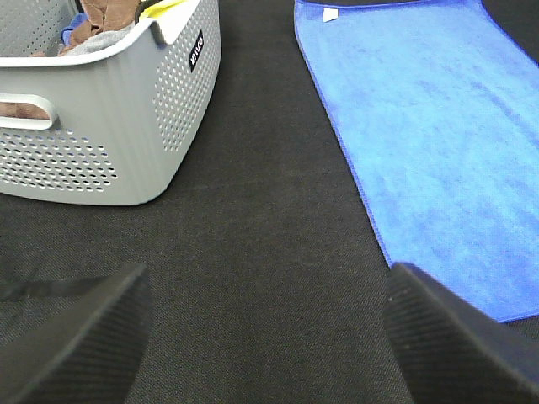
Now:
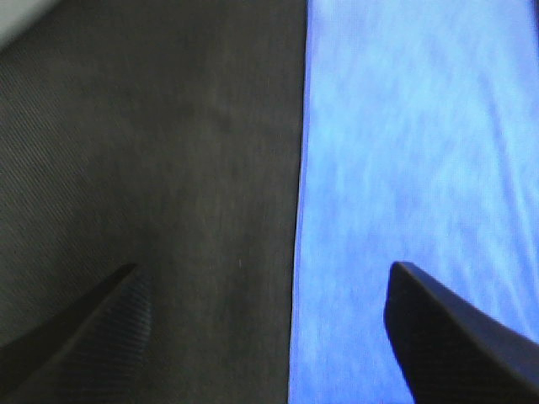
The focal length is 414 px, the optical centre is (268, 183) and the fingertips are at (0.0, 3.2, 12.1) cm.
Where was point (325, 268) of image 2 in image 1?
[404, 240]
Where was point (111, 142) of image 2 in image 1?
[237, 213]
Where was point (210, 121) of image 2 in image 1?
[288, 183]
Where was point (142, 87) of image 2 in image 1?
[244, 182]
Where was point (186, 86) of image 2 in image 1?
[267, 172]
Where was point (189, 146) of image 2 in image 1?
[281, 200]
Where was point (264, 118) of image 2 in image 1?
[320, 170]
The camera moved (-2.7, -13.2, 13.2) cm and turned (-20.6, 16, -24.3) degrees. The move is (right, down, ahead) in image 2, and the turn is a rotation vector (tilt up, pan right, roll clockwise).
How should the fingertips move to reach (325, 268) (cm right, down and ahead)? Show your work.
In image 1: (404, 240)
Lens distortion: small
Without the rotation = (404, 240) rotated by (20.6, -16, 24.3) degrees = (283, 119)
Shift in y = 119 - 268 = -149 px
Pixels from centre = 119 - 183 = -64 px
Depth = (focal length * move down - pixels from centre * move ahead) / shift = (414 * (-13.2) - (-64) * 13.2) / (-149) = (-5464.8 - (-844.8)) / (-149) = -4620 / (-149) = 31.0 cm
Right of the camera = (x - centre x) * depth / focal length = (325 - 268) * 31.0 / 414 = 4.3 cm
Down from the camera = (y - centre y) * depth / focal length = (268 - 183) * 31.0 / 414 = 6.4 cm
Offset = (right, down, depth) - fingertips = (4.3, 6.4, 31.0) - (0.0, 3.2, 12.1) = (4.3, 3.2, 18.9) cm
Is that point where the fingertips would close? no
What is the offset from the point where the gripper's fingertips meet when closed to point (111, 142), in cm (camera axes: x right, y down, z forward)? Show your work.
In image 1: (237, 213)
Lens distortion: small
Without the rotation = (237, 213) rotated by (20.6, -16, 24.3) degrees = (136, 17)
Shift in y = 17 - 142 = -125 px
Pixels from centre = 17 - 183 = -166 px
Depth = (focal length * move down - pixels from centre * move ahead) / shift = (414 * (-13.2) - (-166) * 13.2) / (-125) = (-5464.8 - (-2191.2)) / (-125) = -3273.6 / (-125) = 26.2 cm
Right of the camera = (x - centre x) * depth / focal length = (111 - 268) * 26.2 / 414 = -9.9 cm
Down from the camera = (y - centre y) * depth / focal length = (142 - 183) * 26.2 / 414 = -2.6 cm
Offset = (right, down, depth) - fingertips = (-9.9, -2.6, 26.2) - (0.0, 3.2, 12.1) = (-9.9, -5.8, 14.1) cm
Is that point where the fingertips would close? no
